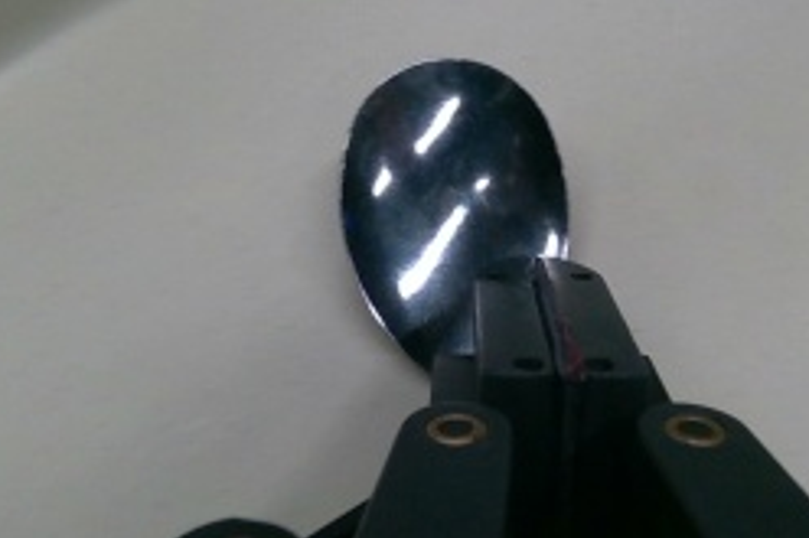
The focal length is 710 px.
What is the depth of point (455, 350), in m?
0.095
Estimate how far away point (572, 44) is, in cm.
14.1
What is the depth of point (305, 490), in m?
0.107
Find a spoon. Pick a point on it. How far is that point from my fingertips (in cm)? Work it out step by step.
Where the fingertips would meet: pixel (524, 331), depth ≈ 11.4 cm
Spoon: pixel (455, 207), depth ≈ 9.9 cm
Ahead = object depth - fingertip depth = 9.9 - 11.4 = -1.5 cm
Right of the fingertips ≈ -1.1 cm
Down from the fingertips ≈ -1.8 cm
Straight-line distance = √(ahead² + right² + down²) = √((-1.5)² + (-1.1)² + (-1.8)²) = 2.6 cm
